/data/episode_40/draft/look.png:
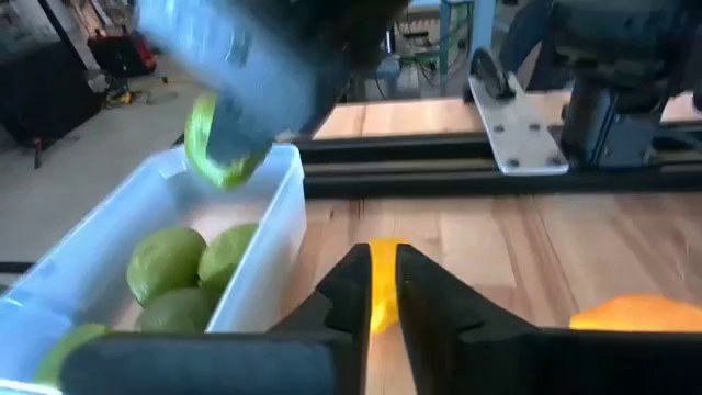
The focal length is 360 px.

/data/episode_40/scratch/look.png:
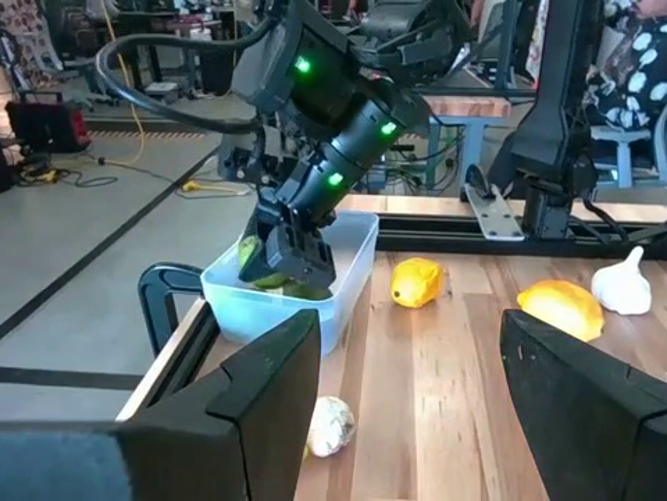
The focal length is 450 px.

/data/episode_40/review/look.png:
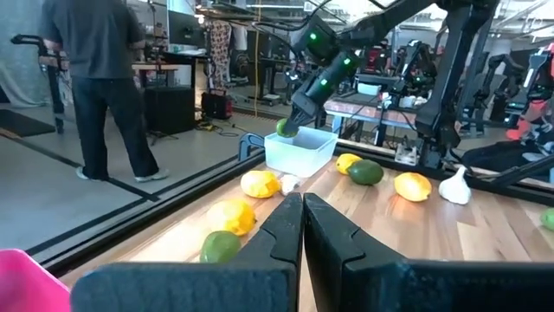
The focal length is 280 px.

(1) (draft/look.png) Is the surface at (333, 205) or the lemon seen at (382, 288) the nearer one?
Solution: That's the lemon seen at (382, 288).
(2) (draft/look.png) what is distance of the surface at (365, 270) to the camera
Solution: Around 3.3 in.
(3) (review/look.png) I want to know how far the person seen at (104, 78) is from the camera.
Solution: 72.1 in from the camera.
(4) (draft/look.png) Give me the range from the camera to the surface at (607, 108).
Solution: Roughly 9.5 in from the viewpoint.
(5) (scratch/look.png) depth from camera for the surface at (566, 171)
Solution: Roughly 19.2 in.
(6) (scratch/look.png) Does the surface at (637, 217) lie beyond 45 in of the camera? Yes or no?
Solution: No.
